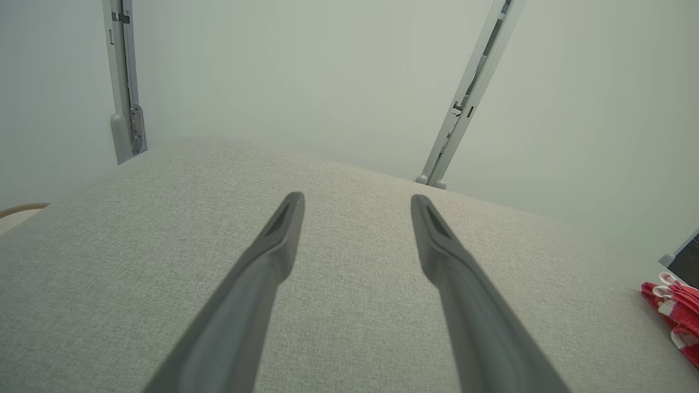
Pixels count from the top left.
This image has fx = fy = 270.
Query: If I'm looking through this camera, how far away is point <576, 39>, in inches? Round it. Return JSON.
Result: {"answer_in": 28}
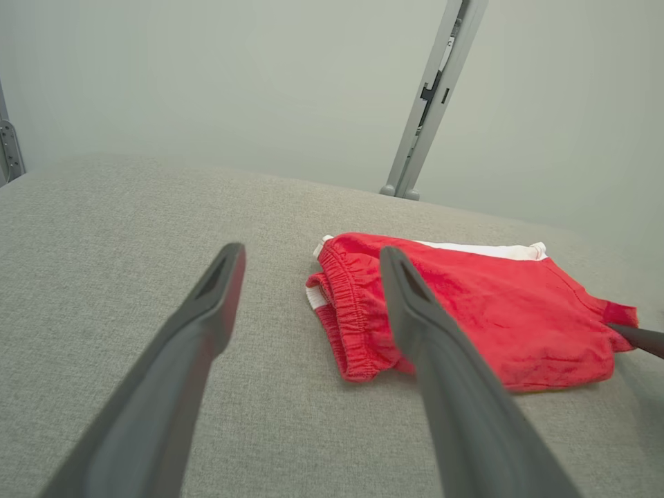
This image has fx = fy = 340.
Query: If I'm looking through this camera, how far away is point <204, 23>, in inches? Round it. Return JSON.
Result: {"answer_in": 26}
